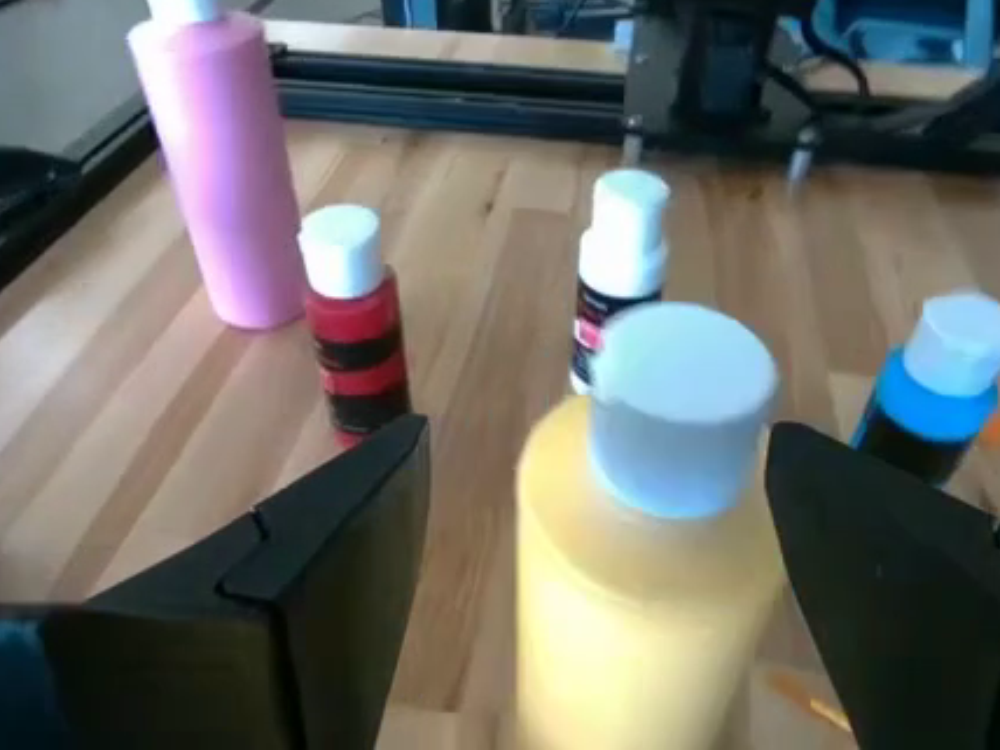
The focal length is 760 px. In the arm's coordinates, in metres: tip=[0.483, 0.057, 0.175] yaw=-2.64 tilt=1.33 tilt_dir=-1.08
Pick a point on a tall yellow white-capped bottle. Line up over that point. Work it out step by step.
Tall yellow white-capped bottle: at (636, 505)
Going straight down, the gripper lands at: (603, 489)
Gap right in the image ~ 0.006 m
Gap up in the image ~ 0.002 m
Image right, in the arm's axes = (cos(yaw), sin(yaw)) = (cos(-2.64), sin(-2.64)) = (-0.877, -0.481)
Image up, in the arm's axes = (-sin(yaw), cos(yaw)) = (0.481, -0.877)
Move = gap right * image right + gap up * image up = 0.006 * (-0.877, -0.481) + 0.002 * (0.481, -0.877) = (-0.004, -0.005) m
New position = tip + move = (0.483, 0.057) + (-0.004, -0.005) = (0.479, 0.052) m
Distance to move = sqrt((-0.004)**2 + (-0.005)**2) = 0.006 m
Lined up before the move (within 0.02 m)? 0.006 < 0.02, so yes
